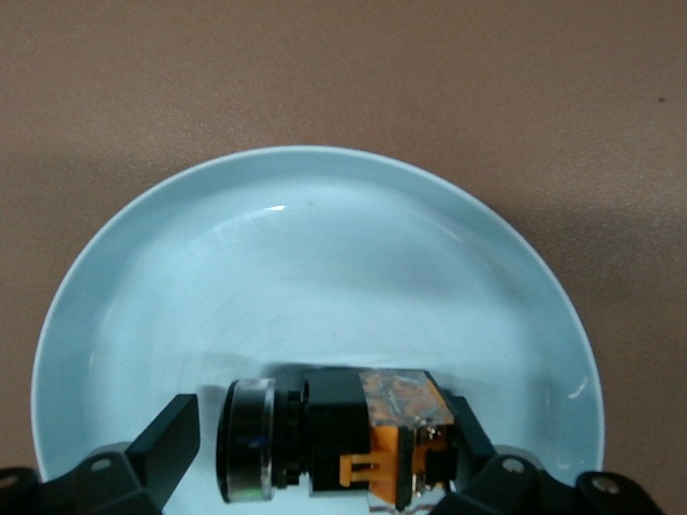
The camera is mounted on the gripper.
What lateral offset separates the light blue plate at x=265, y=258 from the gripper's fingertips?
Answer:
Left by 1.7 centimetres
